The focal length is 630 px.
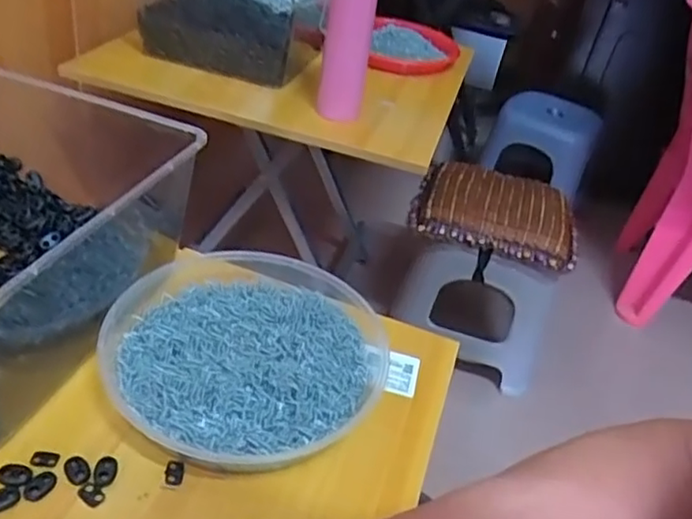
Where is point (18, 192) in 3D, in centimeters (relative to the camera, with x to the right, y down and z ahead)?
(-32.5, -6.7, 62.3)

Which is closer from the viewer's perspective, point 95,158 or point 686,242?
point 95,158

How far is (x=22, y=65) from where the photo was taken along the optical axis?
112.3 cm

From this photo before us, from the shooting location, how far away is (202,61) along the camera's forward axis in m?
1.03

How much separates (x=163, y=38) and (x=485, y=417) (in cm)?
92.7

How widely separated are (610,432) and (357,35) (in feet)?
2.72

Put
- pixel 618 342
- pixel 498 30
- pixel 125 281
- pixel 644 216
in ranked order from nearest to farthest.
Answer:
pixel 125 281 → pixel 618 342 → pixel 644 216 → pixel 498 30

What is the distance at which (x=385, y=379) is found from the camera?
0.55m

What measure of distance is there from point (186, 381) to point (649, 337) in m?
1.27

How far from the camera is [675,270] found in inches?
56.29

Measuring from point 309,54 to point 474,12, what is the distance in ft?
4.04

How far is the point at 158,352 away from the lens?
511 millimetres

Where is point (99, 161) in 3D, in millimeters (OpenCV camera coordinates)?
(-430, -172, 1096)

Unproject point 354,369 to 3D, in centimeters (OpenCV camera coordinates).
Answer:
(0.7, 9.4, 53.7)

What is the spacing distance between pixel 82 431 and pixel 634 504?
376mm

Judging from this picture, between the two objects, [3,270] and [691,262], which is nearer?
[3,270]

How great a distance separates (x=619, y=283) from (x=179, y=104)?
46.81 inches

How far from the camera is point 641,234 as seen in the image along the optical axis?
164.7 cm

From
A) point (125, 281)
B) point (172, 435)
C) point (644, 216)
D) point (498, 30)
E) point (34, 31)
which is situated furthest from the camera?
point (498, 30)

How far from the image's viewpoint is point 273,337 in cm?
55.4

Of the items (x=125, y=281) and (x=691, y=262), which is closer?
(x=125, y=281)

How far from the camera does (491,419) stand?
4.147ft

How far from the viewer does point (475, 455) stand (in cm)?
125.7
